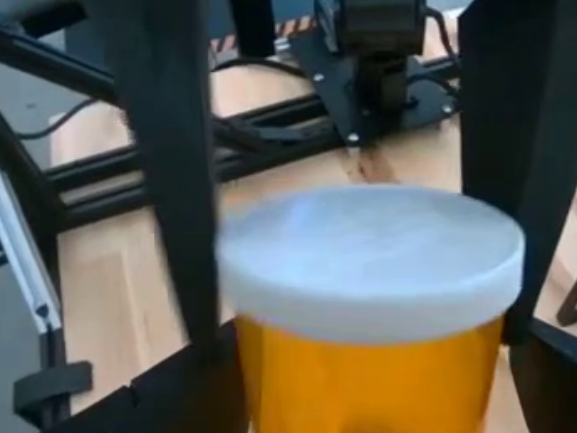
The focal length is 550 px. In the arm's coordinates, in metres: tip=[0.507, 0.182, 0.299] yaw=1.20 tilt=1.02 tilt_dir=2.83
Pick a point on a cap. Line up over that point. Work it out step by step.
Cap: at (373, 266)
Spot straight below the gripper: (389, 336)
Error right in the picture: about -0.002 m
Error up in the picture: about -0.011 m, ignoring height (the point only appears above the landing spot because of the viewpoint)
Picture right, in the arm's axes = (cos(yaw), sin(yaw)) = (cos(1.20), sin(1.20)) = (0.362, 0.932)
Picture up, in the arm's axes = (-sin(yaw), cos(yaw)) = (-0.932, 0.362)
Move = error right * picture right + error up * picture up = -0.002 * (0.362, 0.932) + (-0.011) * (-0.932, 0.362) = (0.010, -0.006) m
Goal = tip + move = (0.507, 0.182) + (0.010, -0.006) = (0.517, 0.176) m
Distance to move = sqrt(0.010^2 + (-0.006)^2) = 0.012 m
Lined up already (within 0.02 m)? 0.012 < 0.02, so yes
